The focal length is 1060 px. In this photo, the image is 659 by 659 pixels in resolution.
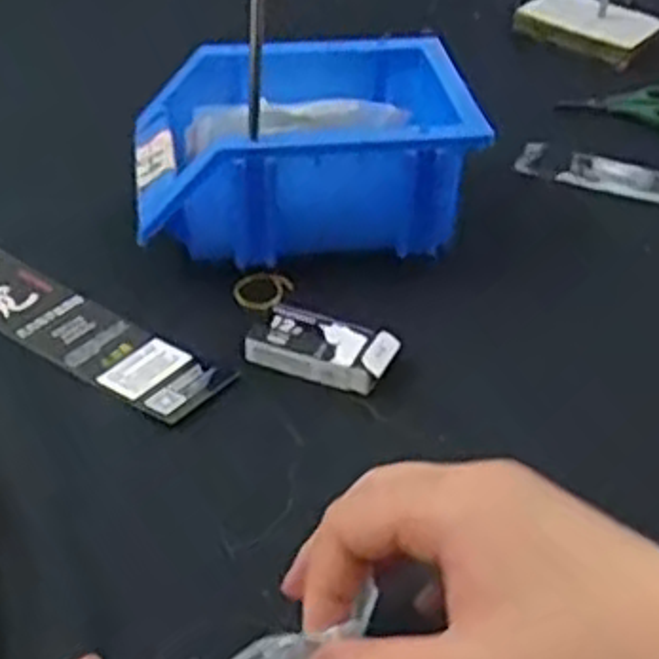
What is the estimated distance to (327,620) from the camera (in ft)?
1.09

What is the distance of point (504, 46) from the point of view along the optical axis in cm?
81.9

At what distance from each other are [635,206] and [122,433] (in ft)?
1.09

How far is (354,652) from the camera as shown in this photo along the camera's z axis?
312 mm

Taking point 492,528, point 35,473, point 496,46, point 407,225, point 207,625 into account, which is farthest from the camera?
point 496,46

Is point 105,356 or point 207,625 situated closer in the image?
point 207,625

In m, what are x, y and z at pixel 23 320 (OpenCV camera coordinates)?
(-0.154, -0.005, 0.533)

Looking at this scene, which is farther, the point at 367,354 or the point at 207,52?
the point at 207,52

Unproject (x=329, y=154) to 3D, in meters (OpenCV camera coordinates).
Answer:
(0.000, -0.090, 0.545)

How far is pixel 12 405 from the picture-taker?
47.6 cm

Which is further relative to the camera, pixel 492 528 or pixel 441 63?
pixel 441 63

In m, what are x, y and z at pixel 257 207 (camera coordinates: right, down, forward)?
(-0.037, -0.063, 0.546)

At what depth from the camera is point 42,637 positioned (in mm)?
385

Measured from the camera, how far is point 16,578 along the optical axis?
1.331 ft

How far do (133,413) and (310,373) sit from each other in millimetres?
84

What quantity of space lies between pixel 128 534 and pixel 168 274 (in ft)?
0.57

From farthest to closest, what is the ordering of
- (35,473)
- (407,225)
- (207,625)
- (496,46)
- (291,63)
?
(496,46)
(291,63)
(407,225)
(35,473)
(207,625)

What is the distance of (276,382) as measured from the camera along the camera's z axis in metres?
0.50

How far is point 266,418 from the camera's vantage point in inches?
19.04

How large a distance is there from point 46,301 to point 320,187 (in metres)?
0.15

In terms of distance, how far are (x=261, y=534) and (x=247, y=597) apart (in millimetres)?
32

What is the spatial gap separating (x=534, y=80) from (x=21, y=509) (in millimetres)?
515

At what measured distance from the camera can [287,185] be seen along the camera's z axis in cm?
54.8
